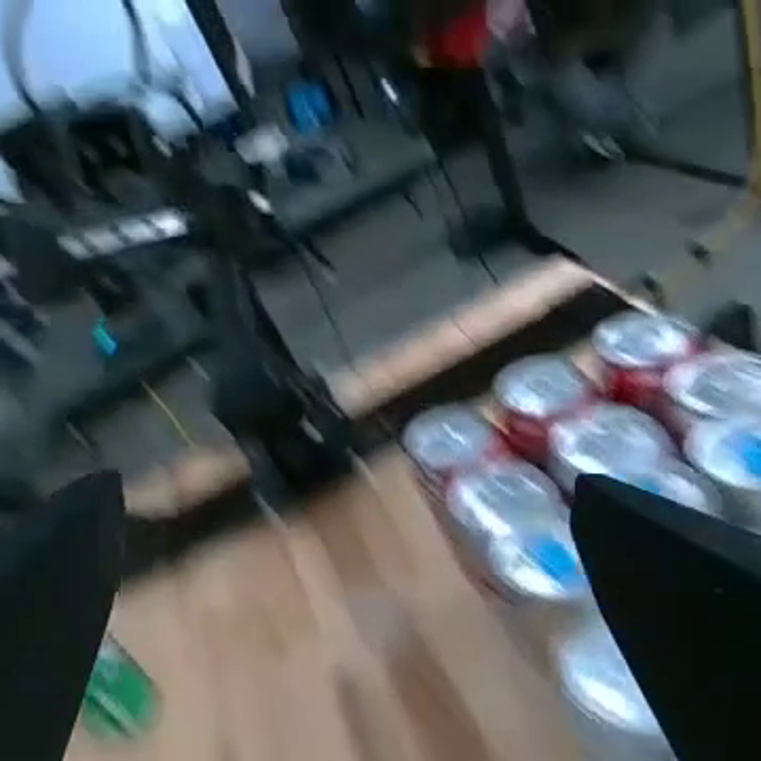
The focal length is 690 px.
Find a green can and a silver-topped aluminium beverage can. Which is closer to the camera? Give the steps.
Green can: pixel (121, 707), depth ≈ 56.4 cm
Silver-topped aluminium beverage can: pixel (609, 442), depth ≈ 37.9 cm
Depths: 37.9 < 56.4
Closer to the camera: silver-topped aluminium beverage can
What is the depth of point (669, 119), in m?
2.973
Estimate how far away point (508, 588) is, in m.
0.328
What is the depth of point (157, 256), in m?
0.407
